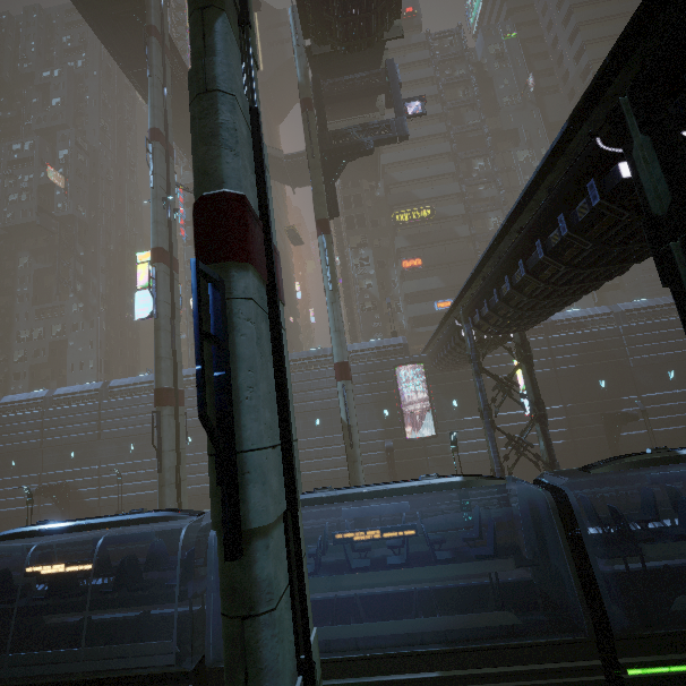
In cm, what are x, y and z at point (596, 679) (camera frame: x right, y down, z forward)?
(487, 650, 697)

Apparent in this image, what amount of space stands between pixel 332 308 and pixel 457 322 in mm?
7328

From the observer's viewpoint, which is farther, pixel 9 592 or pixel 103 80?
pixel 103 80

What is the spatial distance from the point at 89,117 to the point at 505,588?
8188 centimetres

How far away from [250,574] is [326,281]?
1850 centimetres

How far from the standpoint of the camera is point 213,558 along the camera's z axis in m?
8.36

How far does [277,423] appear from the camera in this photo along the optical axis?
5320mm

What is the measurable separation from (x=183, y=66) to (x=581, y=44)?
49.1 m

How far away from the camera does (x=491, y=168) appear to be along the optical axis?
48.1 meters

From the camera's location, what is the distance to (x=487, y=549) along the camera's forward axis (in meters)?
8.32

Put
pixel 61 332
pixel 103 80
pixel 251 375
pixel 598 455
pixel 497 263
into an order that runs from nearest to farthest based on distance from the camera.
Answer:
pixel 251 375, pixel 497 263, pixel 598 455, pixel 61 332, pixel 103 80

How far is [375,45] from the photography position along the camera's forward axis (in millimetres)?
21541

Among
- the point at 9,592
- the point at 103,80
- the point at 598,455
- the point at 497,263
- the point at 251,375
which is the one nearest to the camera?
the point at 251,375

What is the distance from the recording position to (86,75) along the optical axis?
6250 cm

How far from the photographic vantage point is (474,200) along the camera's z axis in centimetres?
4932

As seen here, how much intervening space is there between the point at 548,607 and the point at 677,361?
31792 millimetres

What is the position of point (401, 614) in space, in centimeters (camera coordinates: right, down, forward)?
(157, 737, 976)

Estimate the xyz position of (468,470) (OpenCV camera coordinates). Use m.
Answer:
(10.50, 10.77, 30.55)

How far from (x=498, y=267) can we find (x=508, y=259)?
879 millimetres

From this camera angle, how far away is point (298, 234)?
5077 centimetres

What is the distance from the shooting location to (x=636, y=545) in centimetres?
801

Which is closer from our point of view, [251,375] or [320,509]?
[251,375]

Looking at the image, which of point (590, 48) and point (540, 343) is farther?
point (590, 48)
